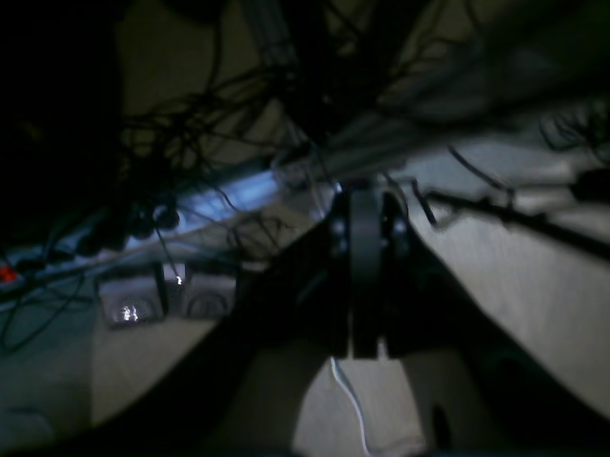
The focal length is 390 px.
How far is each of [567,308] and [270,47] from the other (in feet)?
2.945

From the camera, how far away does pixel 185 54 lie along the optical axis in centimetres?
76.4

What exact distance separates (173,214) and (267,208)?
0.178 meters

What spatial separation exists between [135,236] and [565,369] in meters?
1.024

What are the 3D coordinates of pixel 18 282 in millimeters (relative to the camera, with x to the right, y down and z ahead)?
(-446, 87, 682)

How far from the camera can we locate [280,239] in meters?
0.806

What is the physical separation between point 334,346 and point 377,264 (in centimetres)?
2.4

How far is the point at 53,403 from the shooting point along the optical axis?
2.550ft

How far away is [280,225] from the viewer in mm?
805

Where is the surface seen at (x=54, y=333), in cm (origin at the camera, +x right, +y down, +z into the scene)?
(-44.7, 19.1, 77.1)

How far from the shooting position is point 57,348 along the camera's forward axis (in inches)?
30.41

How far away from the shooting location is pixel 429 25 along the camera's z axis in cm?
80.3

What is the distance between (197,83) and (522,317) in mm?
882

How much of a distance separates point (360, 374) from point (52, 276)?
628 millimetres

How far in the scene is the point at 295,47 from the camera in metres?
0.720

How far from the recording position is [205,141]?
773 mm

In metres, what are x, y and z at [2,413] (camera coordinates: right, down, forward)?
(-0.536, 0.333, 0.769)

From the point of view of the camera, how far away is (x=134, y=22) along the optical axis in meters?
0.742
